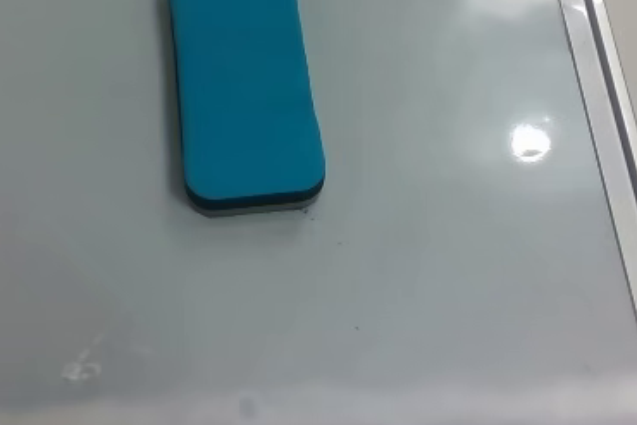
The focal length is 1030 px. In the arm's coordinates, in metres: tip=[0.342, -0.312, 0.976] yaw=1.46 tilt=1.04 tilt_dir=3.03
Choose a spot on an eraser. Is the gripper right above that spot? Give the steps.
Eraser: at (241, 74)
Going straight down, the gripper lands: below the image
Error right in the image ≈ -0.013 m
Error up in the image ≈ 0.207 m
Image right, in the arm's axes = (cos(yaw), sin(yaw)) = (cos(1.46), sin(1.46)) = (0.111, 0.994)
Image up, in the arm's axes = (-sin(yaw), cos(yaw)) = (-0.994, 0.111)
Move = error right × image right + error up × image up = -0.013 × (0.111, 0.994) + 0.207 × (-0.994, 0.111) = (-0.207, 0.010) m
New position = tip + move = (0.342, -0.312) + (-0.207, 0.010) = (0.135, -0.302) m
Distance to move = √((-0.207)² + 0.010²) = 0.207 m
Lined up (within 0.02 m)? 0.207 ≥ 0.02, so no
